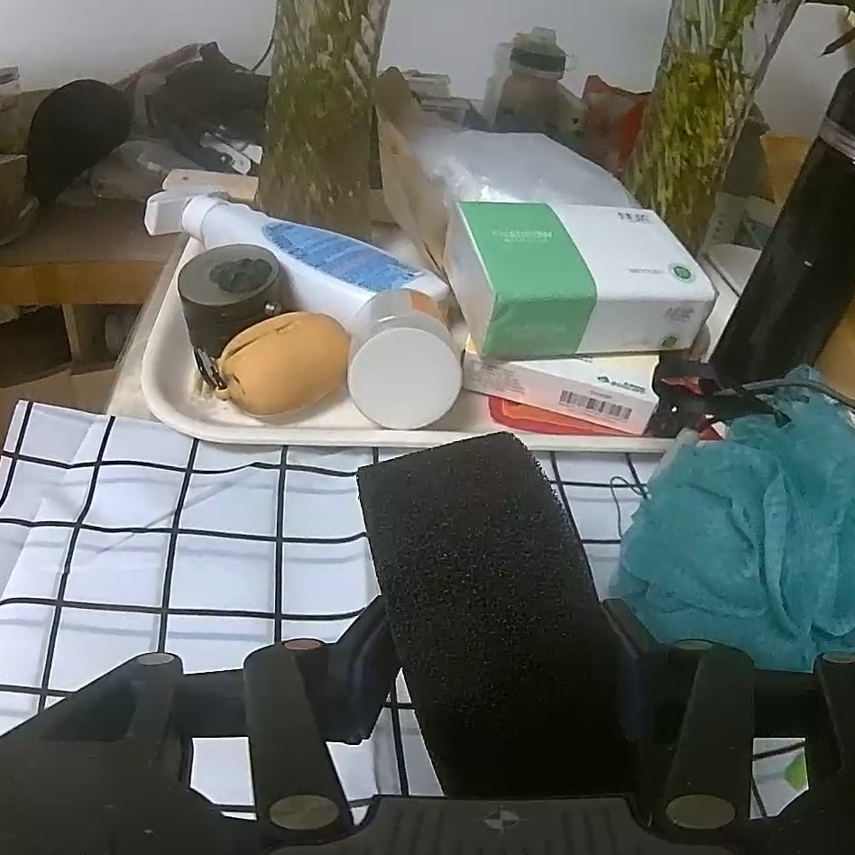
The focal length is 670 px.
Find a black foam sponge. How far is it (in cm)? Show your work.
Position in the image: (471, 545)
Edges: (400, 661), (598, 597)
Span in the image = √((598 - 400)² + (661 - 597)²) = 208 px
True span ≈ 4.1 cm
Depth = focal length × true span / span in the image = 670 × 4.1 / 208 = 13.2 cm
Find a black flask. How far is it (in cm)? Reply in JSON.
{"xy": [822, 237], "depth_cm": 33.3}
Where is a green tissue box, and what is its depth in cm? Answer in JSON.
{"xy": [570, 282], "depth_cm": 33.0}
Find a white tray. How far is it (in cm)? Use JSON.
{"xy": [164, 390], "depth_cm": 31.2}
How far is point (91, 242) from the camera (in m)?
0.57
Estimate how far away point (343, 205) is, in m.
0.42
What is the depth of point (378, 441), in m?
0.32
